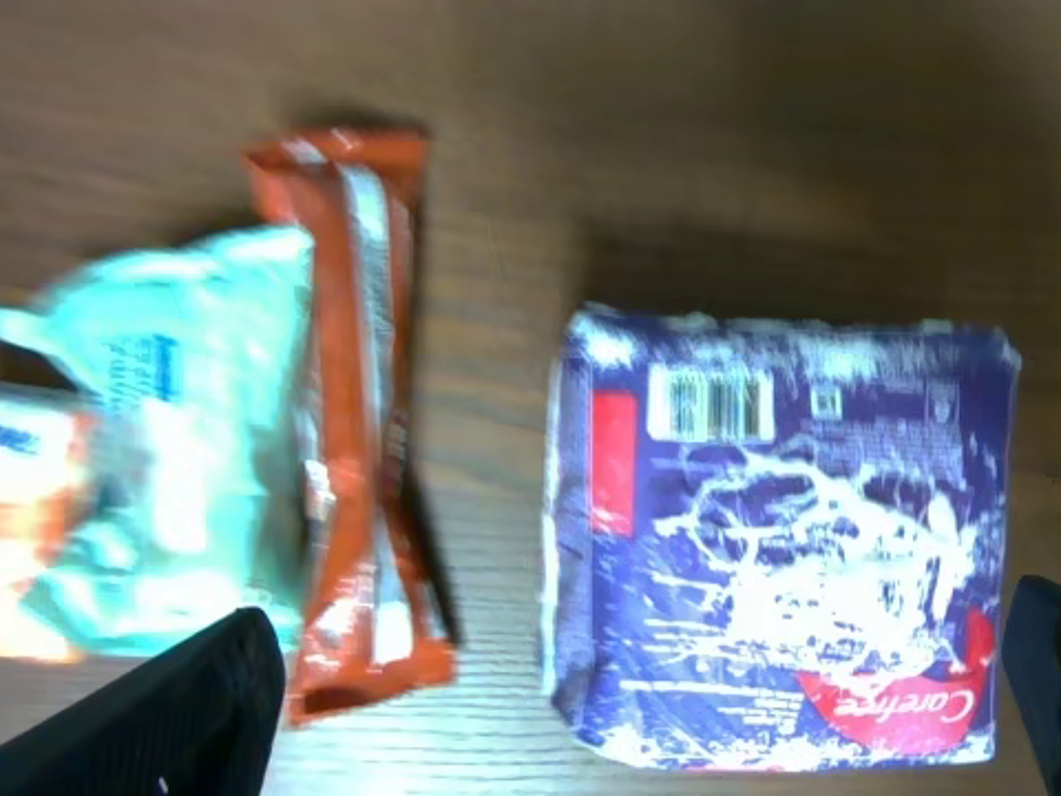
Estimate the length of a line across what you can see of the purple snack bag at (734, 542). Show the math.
Real span: about 12.9 cm
Edge pixels: (545, 533), (1002, 555)
Span in pixels = sqrt((1002 - 545)^2 + (555 - 533)^2) = 458 px
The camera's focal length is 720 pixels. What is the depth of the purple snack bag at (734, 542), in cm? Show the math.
Depth = focal length * real span / span in pixels = 720 * 12.9 / 458 = 20.3 cm
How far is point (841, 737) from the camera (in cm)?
19.6
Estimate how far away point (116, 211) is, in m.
0.22
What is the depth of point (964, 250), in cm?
25.4
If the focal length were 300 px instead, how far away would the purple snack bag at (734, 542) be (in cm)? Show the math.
Depth = focal length * real span / span in pixels = 300 * 12.9 / 458 = 8.4 cm
